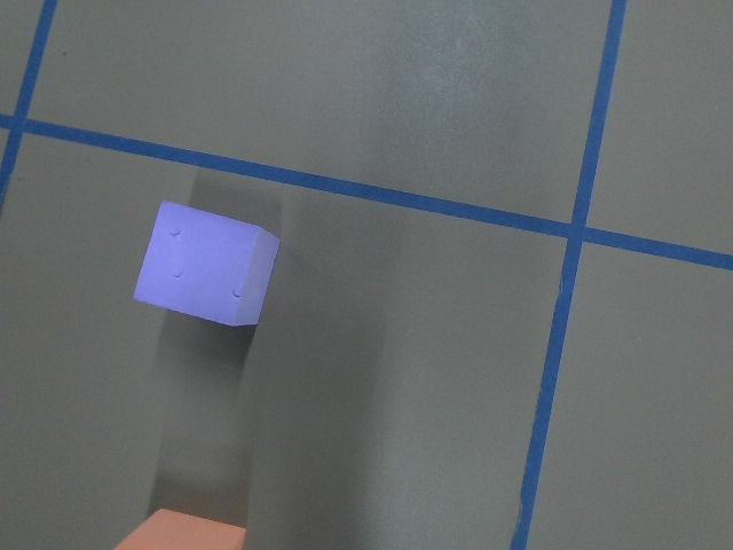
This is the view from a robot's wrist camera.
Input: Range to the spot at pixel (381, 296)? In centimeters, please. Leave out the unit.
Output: 36.4
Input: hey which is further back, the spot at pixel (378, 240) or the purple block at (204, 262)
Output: spot at pixel (378, 240)
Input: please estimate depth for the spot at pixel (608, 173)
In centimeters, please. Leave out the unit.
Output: 36.4
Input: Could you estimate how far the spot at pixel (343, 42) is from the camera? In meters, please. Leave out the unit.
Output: 0.378
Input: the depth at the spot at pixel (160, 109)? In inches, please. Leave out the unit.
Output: 14.9
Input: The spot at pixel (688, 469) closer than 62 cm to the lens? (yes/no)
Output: Yes
